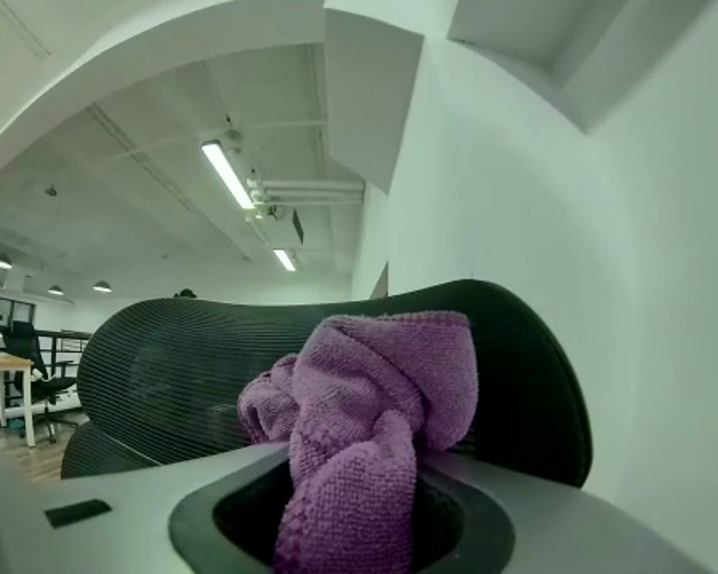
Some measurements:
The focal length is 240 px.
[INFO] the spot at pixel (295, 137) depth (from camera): 91.8 inches
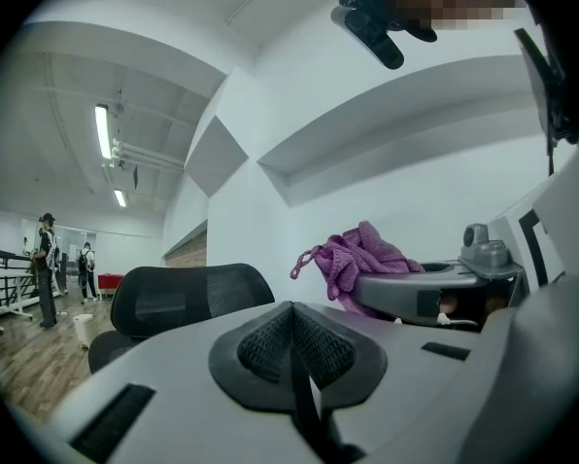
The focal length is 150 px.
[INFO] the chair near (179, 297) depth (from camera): 10.4 inches
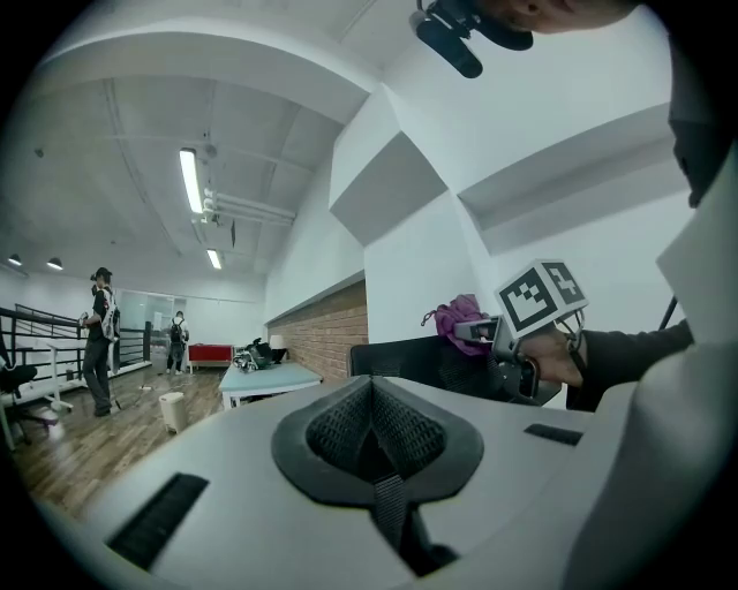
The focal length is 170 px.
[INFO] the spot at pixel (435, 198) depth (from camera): 17.5 inches
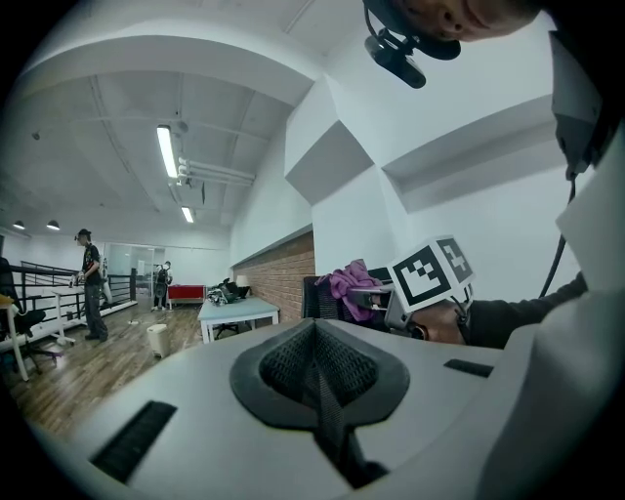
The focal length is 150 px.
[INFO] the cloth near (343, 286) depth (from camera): 10.7 inches
